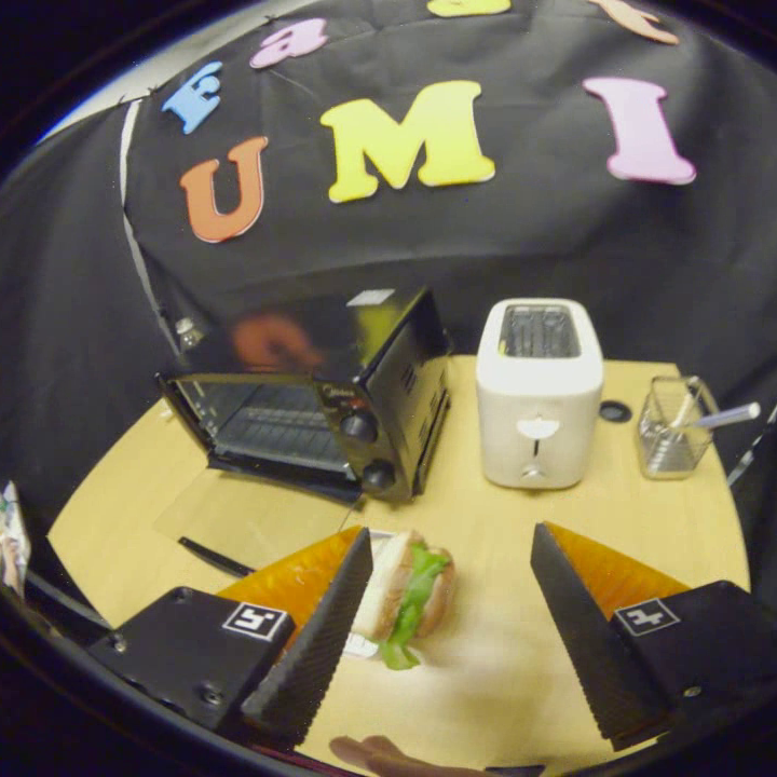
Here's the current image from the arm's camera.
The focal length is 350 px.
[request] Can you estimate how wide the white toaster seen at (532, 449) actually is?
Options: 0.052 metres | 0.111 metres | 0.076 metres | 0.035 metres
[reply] 0.111 metres
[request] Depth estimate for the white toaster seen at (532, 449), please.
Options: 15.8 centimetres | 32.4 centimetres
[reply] 32.4 centimetres
